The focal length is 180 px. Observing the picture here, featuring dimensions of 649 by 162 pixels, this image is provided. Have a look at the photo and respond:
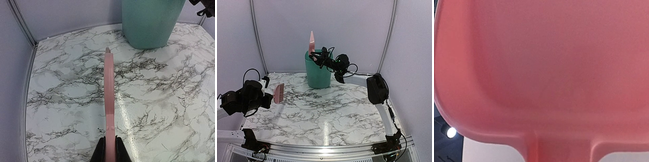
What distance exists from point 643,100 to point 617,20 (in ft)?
0.142

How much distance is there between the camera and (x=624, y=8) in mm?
84

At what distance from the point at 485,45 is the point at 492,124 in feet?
0.153

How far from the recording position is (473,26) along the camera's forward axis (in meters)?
0.103

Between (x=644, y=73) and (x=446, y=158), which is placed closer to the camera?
(x=644, y=73)

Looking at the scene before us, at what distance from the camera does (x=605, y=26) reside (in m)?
0.087

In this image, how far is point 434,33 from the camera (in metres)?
0.084

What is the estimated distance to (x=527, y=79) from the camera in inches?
3.83

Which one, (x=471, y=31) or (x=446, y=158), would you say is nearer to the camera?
(x=471, y=31)

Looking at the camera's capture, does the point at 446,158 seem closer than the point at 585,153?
No

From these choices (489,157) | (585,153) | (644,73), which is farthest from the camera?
(489,157)

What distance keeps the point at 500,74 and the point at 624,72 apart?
6.7cm

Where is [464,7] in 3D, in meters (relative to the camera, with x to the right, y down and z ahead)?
(-0.048, -0.046, 0.100)

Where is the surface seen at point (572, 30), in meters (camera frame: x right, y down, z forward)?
(0.016, -0.026, 0.091)

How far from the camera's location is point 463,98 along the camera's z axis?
0.093 meters

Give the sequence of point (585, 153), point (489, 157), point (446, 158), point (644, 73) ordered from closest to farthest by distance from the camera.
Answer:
point (585, 153)
point (644, 73)
point (489, 157)
point (446, 158)

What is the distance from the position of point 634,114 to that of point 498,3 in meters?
0.097

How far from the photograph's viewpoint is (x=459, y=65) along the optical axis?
0.319 ft

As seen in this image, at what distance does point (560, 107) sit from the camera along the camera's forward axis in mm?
92

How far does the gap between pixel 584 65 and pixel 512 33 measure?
43 mm

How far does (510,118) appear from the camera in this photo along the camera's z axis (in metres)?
0.094

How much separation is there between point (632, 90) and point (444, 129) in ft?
8.459

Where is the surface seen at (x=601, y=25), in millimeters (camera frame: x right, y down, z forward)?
(30, -29, 88)
